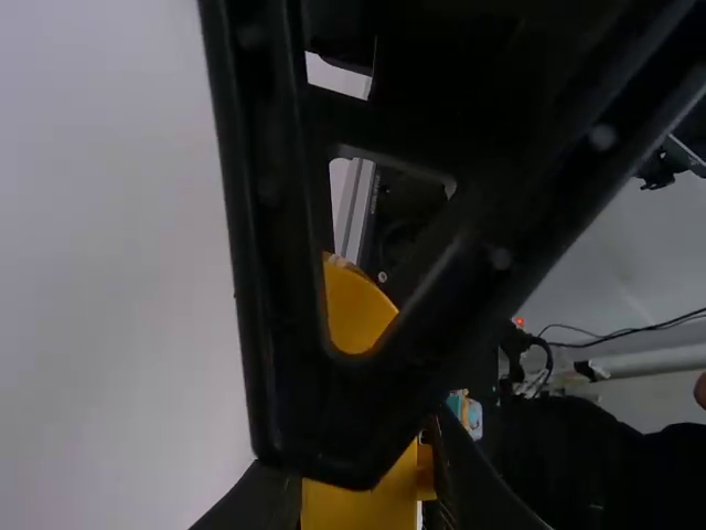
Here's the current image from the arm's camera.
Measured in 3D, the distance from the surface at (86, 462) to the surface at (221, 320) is 11.6 centimeters.
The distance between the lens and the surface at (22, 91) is 26.1 centimeters.
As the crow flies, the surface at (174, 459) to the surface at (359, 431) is 24.9 centimeters.
